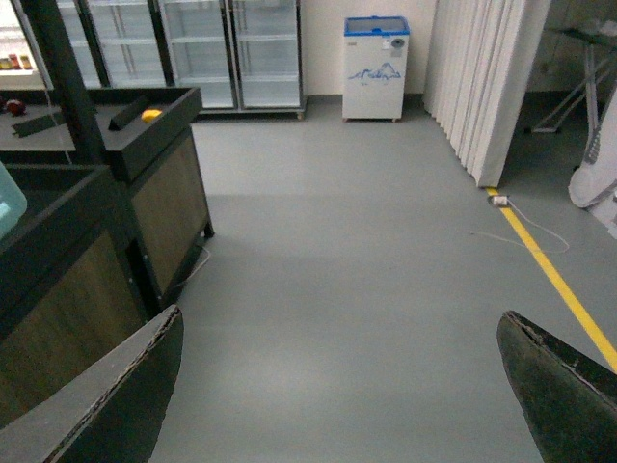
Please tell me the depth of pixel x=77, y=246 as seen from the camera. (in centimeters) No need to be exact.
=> around 85 centimeters
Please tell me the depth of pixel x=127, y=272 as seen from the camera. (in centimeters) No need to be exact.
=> around 106 centimeters
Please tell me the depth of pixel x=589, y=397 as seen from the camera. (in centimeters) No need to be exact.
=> around 7 centimeters
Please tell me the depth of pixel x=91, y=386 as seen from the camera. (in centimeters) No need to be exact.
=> around 7 centimeters
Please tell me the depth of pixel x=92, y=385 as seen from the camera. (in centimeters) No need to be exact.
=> around 7 centimeters
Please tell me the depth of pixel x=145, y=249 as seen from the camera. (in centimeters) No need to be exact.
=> around 114 centimeters
